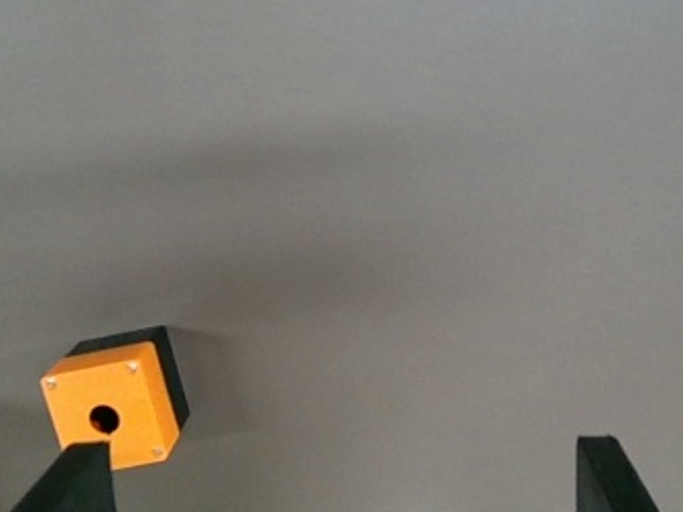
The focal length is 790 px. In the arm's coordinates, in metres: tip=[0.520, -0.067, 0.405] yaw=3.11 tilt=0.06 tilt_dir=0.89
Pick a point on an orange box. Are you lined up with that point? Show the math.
Orange box: pixel (114, 393)
Spot straight below the gripper: (398, 152)
Error right in the image ≈ -0.193 m
Error up in the image ≈ -0.156 m
Image right, in the arm's axes = (cos(yaw), sin(yaw)) = (cos(3.11), sin(3.11)) = (-1.000, 0.032)
Image up, in the arm's axes = (-sin(yaw), cos(yaw)) = (-0.032, -1.000)
Move = error right × image right + error up × image up = -0.193 × (-1.000, 0.032) + (-0.156) × (-0.032, -1.000) = (0.198, 0.150) m
Goal = tip + move = (0.520, -0.067) + (0.198, 0.150) = (0.718, 0.083) m
Length of the move = √(0.198² + 0.150²) = 0.248 m
Lined up (within 0.02 m)? 0.248 ≥ 0.02, so no
